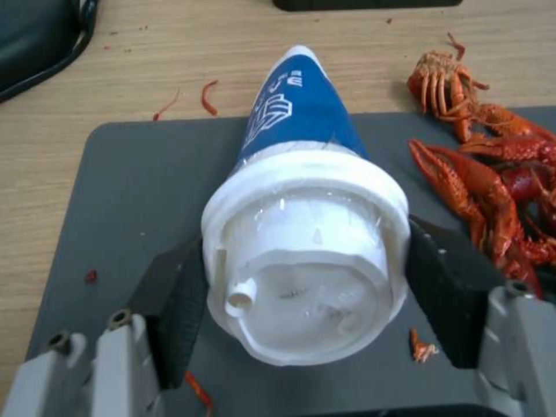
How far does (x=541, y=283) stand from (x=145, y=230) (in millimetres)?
252

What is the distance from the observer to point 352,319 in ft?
0.392

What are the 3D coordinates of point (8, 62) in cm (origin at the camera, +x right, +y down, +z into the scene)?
(-21.7, -9.0, 22.2)

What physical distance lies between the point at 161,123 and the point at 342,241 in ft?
0.595

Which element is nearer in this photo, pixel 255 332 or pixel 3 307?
pixel 255 332

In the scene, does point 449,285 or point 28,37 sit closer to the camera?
point 449,285

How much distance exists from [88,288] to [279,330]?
0.122m

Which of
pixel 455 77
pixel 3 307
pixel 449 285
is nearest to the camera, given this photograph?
pixel 449 285

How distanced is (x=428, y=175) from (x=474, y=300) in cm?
13.5

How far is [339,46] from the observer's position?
0.932 feet

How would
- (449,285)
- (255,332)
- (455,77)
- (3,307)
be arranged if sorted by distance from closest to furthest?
(449,285), (255,332), (3,307), (455,77)

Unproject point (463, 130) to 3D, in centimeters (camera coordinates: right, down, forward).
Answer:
(14.9, -5.0, 22.9)

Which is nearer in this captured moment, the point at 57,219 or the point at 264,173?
the point at 264,173

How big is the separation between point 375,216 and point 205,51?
0.746ft

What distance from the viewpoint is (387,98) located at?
255mm

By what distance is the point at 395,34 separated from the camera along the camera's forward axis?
303 mm

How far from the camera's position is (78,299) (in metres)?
0.163

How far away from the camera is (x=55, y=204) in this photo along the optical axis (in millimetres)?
190

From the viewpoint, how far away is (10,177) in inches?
7.74

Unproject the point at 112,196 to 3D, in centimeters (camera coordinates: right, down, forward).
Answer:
(-11.6, -0.9, 19.4)

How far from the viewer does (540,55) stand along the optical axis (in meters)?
0.315

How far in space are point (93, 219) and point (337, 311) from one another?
0.165 meters

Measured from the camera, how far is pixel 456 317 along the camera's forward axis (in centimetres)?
9.2
